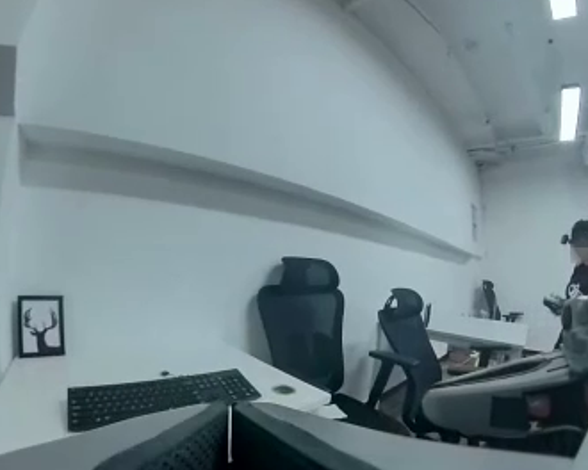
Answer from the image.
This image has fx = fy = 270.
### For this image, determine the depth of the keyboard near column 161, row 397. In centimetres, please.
Close to 47.2 centimetres.

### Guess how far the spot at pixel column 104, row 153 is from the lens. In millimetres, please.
Roughly 804 millimetres from the viewpoint.

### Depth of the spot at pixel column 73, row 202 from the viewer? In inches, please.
28.3 inches.

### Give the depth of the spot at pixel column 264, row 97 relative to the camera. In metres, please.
Roughly 1.173 metres.

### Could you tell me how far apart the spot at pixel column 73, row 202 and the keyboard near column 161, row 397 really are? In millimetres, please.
About 713 millimetres, straight-line.

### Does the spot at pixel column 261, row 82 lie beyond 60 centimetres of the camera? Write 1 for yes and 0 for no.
1

